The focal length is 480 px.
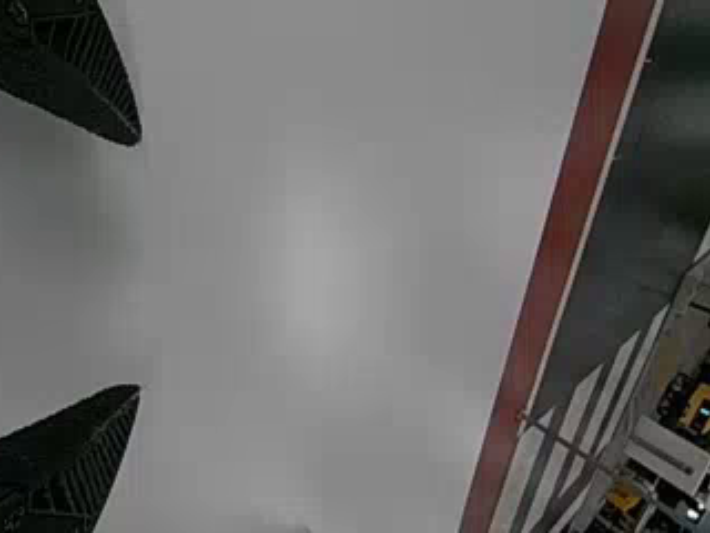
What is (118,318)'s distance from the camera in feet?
0.734

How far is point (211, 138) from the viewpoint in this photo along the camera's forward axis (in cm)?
22.3

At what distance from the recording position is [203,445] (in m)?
0.291

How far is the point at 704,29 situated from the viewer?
3.074 m

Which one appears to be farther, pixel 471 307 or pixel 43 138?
pixel 471 307

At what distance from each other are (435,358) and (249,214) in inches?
10.11

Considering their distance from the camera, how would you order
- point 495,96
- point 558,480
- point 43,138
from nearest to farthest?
1. point 43,138
2. point 495,96
3. point 558,480

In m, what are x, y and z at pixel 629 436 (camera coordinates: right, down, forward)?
(3.641, 2.266, 6.556)

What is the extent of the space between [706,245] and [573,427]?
3046mm

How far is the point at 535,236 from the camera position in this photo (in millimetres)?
481

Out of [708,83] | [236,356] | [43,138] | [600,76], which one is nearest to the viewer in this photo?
[43,138]

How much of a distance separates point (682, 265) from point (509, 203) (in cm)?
594.0

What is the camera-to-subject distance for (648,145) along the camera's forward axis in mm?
3154

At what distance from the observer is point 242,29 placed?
8.39 inches

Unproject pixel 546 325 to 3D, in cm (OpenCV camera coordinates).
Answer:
(124.1, 38.3, 318.4)

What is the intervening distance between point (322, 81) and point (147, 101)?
94 millimetres

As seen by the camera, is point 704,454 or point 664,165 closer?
point 664,165

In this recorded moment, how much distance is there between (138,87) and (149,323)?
11.1cm

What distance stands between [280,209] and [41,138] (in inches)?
4.71

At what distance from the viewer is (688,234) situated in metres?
4.953

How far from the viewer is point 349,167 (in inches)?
11.27

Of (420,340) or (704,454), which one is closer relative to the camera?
(420,340)

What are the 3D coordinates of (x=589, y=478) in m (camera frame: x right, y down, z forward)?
(3.206, 2.917, 6.737)
